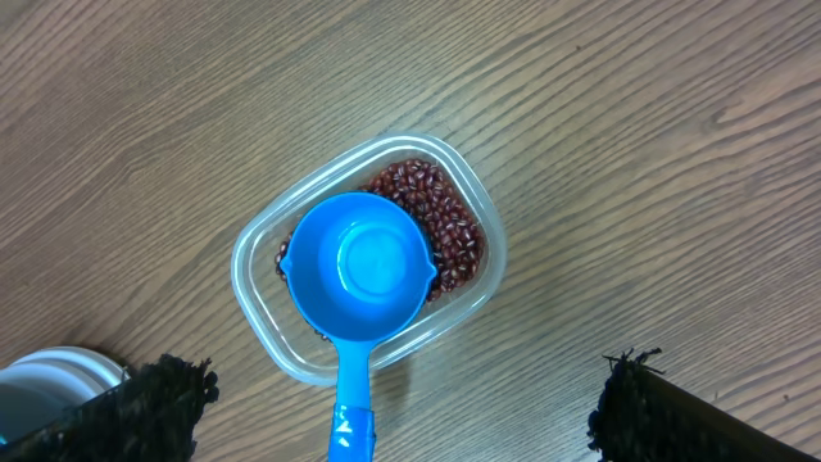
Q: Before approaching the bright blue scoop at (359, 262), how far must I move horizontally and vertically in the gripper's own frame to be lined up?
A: To line the gripper up with the bright blue scoop at (359, 262) in its own frame, it should move 3.2 centimetres to the left and 6.2 centimetres down.
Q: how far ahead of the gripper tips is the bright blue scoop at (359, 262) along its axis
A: The forward offset of the bright blue scoop at (359, 262) from the gripper's fingertips along the gripper's pointing direction is 16.6 centimetres.
